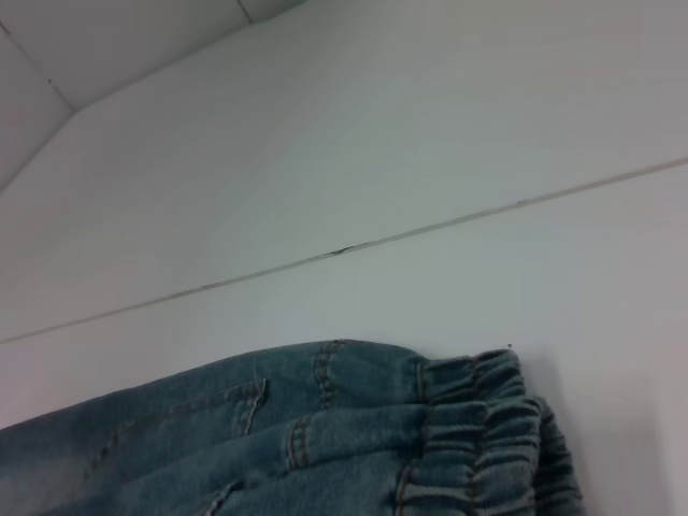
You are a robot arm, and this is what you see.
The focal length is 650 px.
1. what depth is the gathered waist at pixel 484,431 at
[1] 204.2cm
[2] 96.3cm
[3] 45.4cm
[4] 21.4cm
[4]
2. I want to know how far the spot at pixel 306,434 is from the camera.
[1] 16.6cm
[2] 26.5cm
[2]
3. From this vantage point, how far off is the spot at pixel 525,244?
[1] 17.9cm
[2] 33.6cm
[2]
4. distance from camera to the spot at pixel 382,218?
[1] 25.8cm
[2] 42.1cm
[2]
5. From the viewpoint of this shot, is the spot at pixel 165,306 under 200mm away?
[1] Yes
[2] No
[2]
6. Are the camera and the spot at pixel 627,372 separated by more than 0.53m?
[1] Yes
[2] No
[2]
